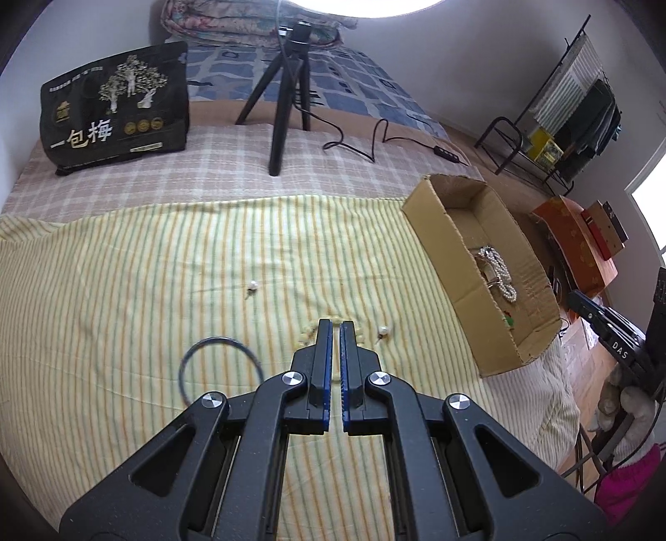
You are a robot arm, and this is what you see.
I'd like the distance from the camera to the spot at (258, 85). I need it in centimetres. Roughly is fine.

29 cm.

I'd like the distance from the camera to the spot at (532, 281). I need it in centimetres. Roughly is fine.

31 cm.

I'd like the distance from the camera to the spot at (454, 68). I need it in centimetres. Roughly is fine.

123 cm.

I'd like the distance from the camera to the spot at (132, 203). I need it in centimetres. Roughly is fine.

22 cm.

I'd like the distance from the camera to the spot at (152, 387). I need it in centimetres. Roughly is fine.

15 cm.

I'd like the distance from the camera to the spot at (397, 343). I need it in centimetres. Roughly is fine.

23 cm.

How far into the scene is the spot at (492, 209), counting from the camera? I need it in centimetres. Roughly is fine.

36 cm.

Can you estimate how far the spot at (132, 203) is from the spot at (152, 387)? I need it in centimetres. Roughly is fine.

20 cm.

